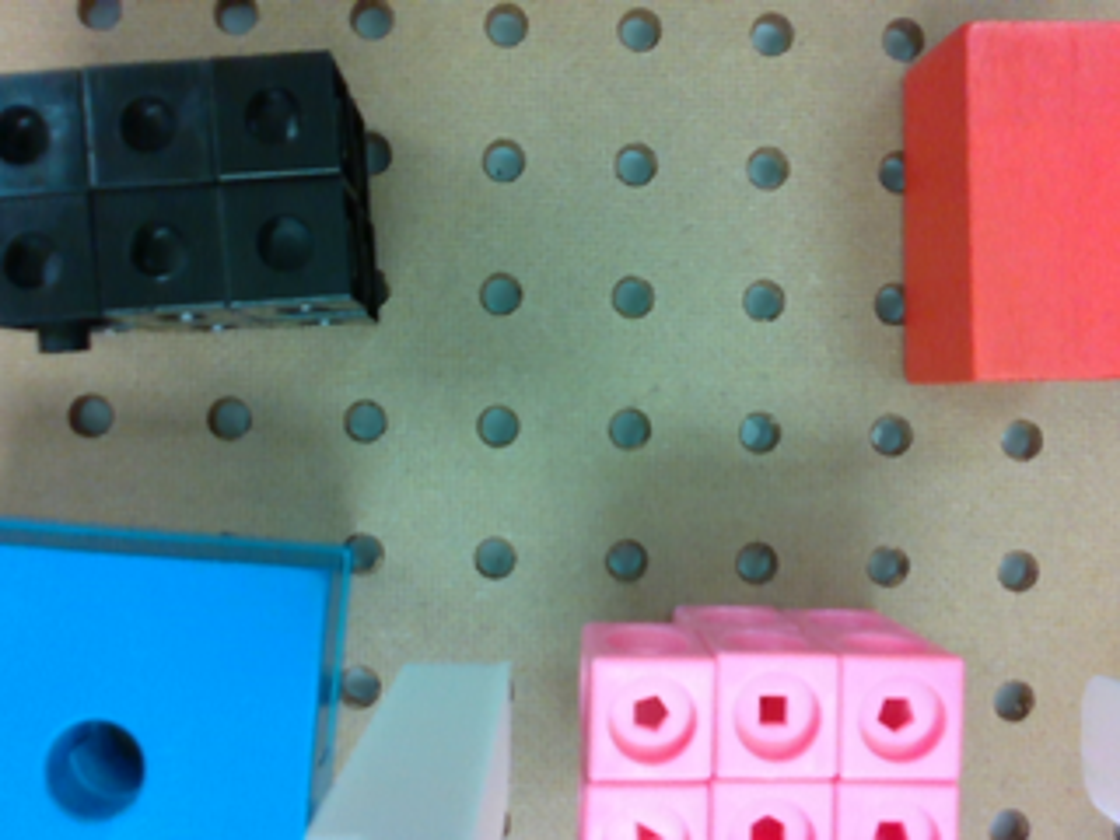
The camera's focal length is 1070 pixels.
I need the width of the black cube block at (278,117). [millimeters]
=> 19 mm
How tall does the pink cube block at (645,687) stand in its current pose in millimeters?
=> 42 mm
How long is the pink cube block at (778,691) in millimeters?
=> 25 mm
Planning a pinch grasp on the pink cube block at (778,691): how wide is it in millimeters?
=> 18 mm
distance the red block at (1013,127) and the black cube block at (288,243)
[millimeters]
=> 120 mm
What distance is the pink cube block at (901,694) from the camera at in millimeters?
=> 171 mm
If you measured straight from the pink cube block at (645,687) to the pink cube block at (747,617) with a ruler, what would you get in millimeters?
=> 38 mm
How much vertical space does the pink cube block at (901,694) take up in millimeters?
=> 41 mm
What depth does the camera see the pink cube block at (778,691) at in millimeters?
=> 170 mm
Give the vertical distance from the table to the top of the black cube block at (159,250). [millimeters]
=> 39 mm
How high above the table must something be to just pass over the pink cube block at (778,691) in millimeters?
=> 41 mm
